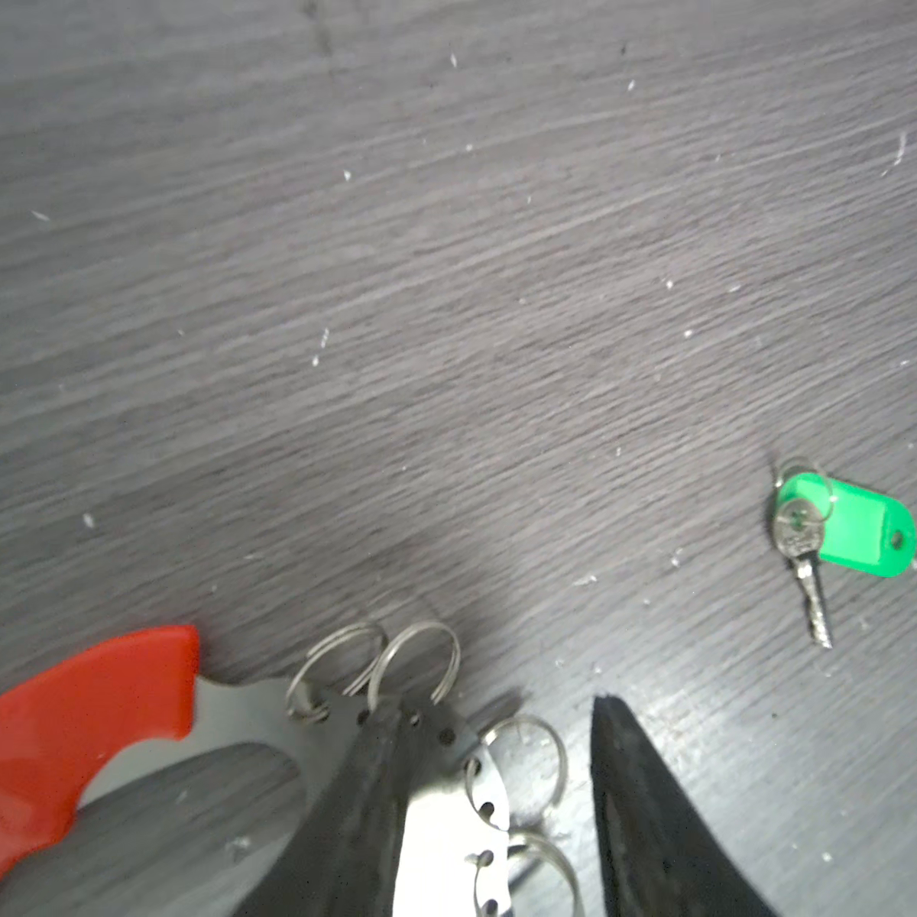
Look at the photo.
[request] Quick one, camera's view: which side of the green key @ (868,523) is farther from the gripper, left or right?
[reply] Right
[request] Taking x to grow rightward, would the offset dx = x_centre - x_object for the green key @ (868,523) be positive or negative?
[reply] Negative
